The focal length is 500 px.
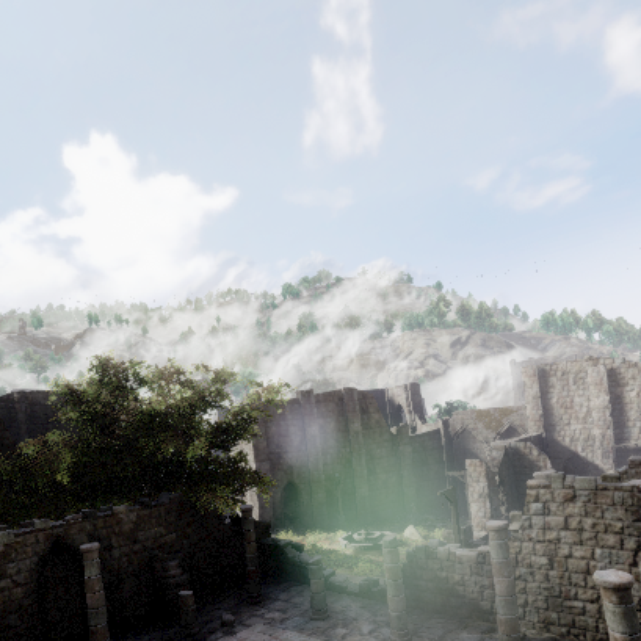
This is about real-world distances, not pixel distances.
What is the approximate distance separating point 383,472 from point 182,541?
1154 inches

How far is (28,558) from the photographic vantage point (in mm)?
15211

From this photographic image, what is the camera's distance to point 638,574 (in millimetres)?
14052

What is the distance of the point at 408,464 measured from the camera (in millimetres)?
47177

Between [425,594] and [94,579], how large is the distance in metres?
11.6

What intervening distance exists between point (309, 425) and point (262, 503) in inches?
316

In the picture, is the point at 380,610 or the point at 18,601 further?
the point at 380,610

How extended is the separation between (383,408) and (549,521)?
43148mm

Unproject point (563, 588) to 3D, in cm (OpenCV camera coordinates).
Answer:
(733, 824, 1505)

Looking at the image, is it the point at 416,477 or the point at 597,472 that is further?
the point at 416,477

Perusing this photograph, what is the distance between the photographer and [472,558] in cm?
1663

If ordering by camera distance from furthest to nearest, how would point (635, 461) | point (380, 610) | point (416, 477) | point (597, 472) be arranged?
point (416, 477) → point (597, 472) → point (635, 461) → point (380, 610)

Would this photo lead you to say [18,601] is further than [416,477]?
No

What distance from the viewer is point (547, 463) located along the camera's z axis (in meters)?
36.0

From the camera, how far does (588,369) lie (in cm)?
4435

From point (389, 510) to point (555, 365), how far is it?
1936 centimetres

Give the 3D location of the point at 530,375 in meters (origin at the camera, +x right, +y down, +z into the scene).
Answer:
(18.41, 5.37, 46.56)

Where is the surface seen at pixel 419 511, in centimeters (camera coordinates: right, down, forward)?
(923, 1840, 4655)

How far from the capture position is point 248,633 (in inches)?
615

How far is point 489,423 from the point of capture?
47.9 m

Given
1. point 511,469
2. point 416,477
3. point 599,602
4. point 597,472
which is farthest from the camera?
point 416,477

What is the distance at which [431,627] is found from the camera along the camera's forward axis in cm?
1610

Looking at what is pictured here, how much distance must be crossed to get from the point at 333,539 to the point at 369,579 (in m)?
18.8
